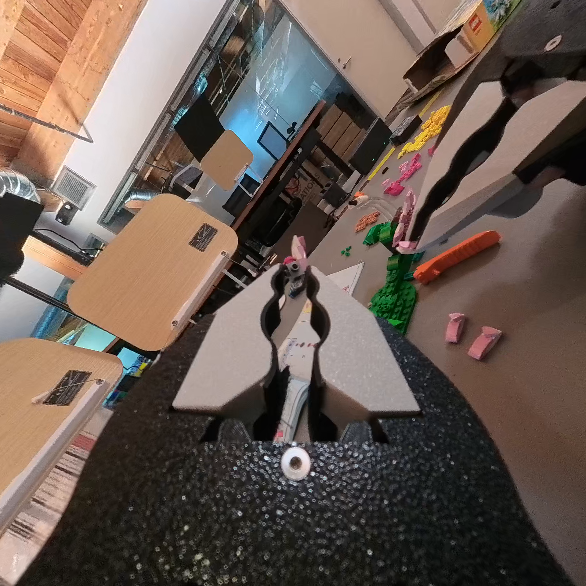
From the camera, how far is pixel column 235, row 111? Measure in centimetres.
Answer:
341.3 cm.
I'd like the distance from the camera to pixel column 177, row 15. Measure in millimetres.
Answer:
2926 mm.
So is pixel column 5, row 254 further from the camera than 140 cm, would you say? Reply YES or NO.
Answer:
NO.
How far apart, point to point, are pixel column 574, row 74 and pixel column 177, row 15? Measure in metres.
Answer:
4.518 m.
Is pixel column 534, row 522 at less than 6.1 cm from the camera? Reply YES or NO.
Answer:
NO.
